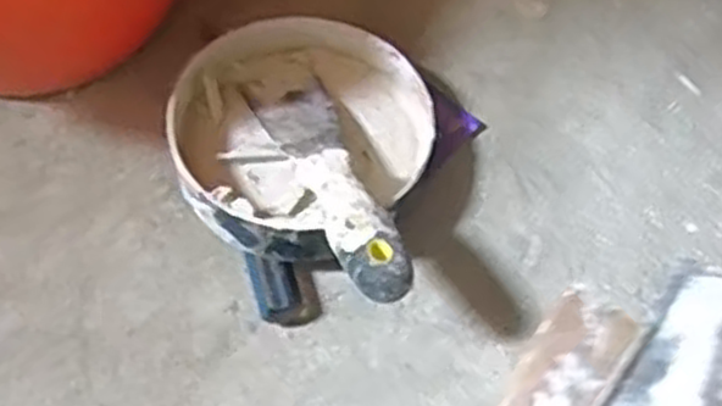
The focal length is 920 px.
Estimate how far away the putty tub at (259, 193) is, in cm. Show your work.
Opposite edges: (166, 137), (437, 137)
Actual size ≈ 15.7 cm
Size in pixels = 437 − 166 = 271 px
Depth = focal length × actual size / size in pixels = 920 × 15.7 / 271 = 53.3 cm
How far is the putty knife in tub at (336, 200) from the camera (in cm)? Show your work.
Opposite edges: (285, 94), (401, 298)
Actual size ≈ 12.8 cm
Size in pixels = √((401 − 285)² + (298 − 94)²) = 235 px
Depth = focal length × actual size / size in pixels = 920 × 12.8 / 235 = 50.1 cm
